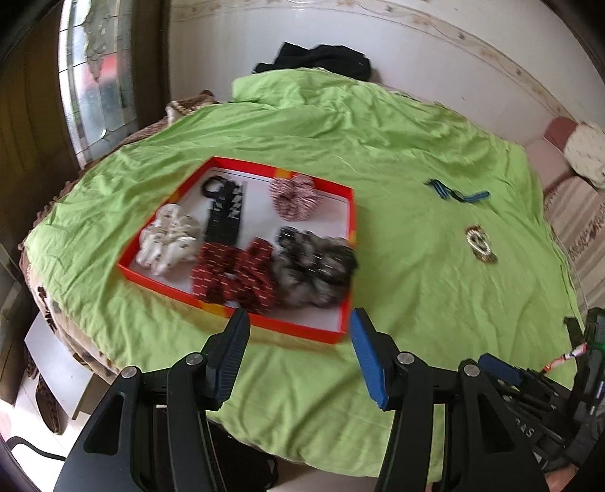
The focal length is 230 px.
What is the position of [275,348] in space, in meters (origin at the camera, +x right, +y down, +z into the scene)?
(-0.023, 0.088, 0.200)

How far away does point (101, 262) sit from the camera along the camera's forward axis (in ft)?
0.742

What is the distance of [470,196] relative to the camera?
19.96 inches

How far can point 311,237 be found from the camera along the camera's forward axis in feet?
0.789

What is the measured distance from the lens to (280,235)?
252 millimetres

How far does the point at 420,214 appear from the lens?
0.411 m

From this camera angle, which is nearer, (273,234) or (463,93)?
(273,234)

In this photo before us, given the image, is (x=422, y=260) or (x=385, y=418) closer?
(x=385, y=418)

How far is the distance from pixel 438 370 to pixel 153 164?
1.658ft

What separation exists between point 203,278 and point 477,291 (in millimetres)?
403

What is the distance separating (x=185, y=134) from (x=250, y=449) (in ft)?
2.119

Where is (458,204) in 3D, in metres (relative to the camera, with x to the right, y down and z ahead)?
(0.403, -0.124, 0.486)

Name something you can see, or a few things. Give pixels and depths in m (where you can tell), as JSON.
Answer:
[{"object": "fluffy grey-black scrunchie", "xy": [318, 265], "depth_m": 0.227}, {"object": "small black hair tie", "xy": [214, 187]}, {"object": "white wall", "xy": [435, 64]}, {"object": "white spotted scrunchie", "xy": [168, 244], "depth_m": 0.241}, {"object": "green sheet", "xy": [397, 242], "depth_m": 0.347}, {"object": "red-and-white checked scrunchie", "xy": [295, 199], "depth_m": 0.339}]

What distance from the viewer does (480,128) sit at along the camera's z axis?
525 millimetres

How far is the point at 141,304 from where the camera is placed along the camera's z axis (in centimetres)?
20.8

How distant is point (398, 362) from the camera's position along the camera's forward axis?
0.072 meters

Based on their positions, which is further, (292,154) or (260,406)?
(292,154)

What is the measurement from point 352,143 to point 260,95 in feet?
1.122
